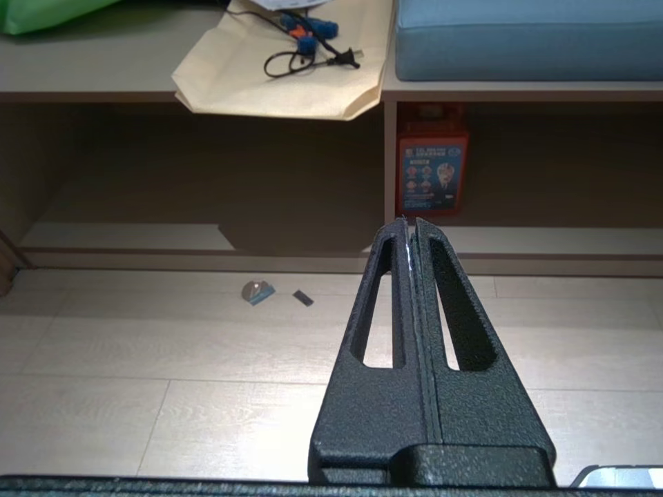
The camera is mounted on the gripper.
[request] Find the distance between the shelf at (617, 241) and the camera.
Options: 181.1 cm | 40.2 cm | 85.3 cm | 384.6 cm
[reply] 85.3 cm
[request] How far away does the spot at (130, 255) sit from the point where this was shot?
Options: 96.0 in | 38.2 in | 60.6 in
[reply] 38.2 in
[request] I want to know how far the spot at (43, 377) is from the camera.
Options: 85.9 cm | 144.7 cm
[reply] 85.9 cm
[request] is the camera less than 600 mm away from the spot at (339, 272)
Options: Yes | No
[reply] No
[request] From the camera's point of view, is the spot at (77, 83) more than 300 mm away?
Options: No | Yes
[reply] Yes
